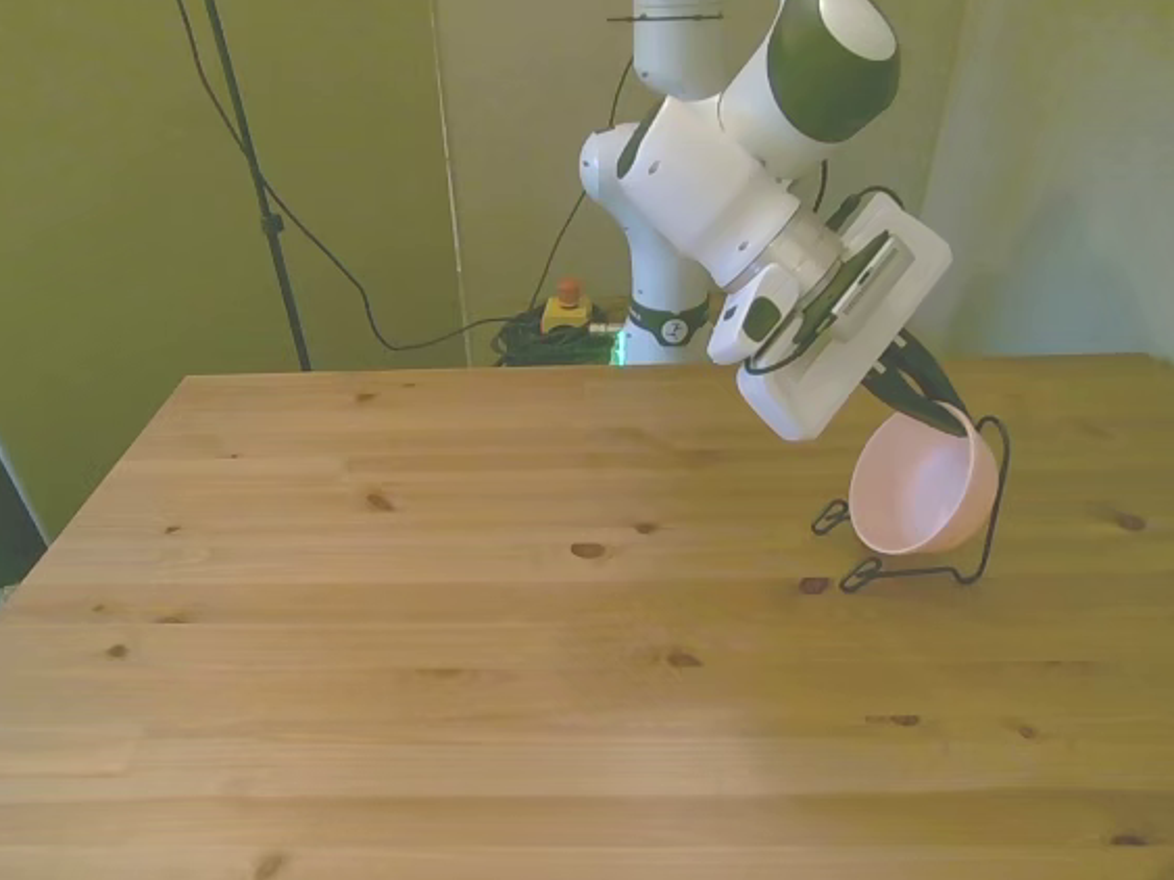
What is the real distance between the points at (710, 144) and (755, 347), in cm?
15.0
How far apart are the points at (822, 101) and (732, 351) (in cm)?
17.9
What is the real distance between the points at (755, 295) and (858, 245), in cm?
9.9
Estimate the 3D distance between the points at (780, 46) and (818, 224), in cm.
12.6
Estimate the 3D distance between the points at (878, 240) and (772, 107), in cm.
13.4
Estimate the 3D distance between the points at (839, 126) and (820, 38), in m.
0.06
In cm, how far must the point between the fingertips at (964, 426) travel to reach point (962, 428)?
1.4
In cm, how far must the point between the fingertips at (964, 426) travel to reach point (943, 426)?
1.8
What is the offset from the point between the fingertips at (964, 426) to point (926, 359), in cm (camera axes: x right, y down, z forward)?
-3.5, -5.2, -1.2
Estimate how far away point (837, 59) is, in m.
0.55
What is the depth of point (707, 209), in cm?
59.5
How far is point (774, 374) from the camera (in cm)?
61.3
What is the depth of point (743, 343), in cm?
60.0
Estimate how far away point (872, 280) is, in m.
0.63
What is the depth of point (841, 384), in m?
0.62
